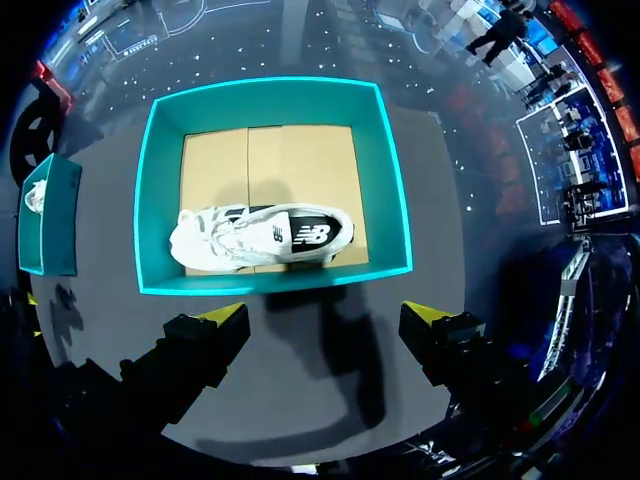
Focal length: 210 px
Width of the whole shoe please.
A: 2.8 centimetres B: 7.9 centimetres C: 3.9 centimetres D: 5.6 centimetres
B
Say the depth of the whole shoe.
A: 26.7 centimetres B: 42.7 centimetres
A
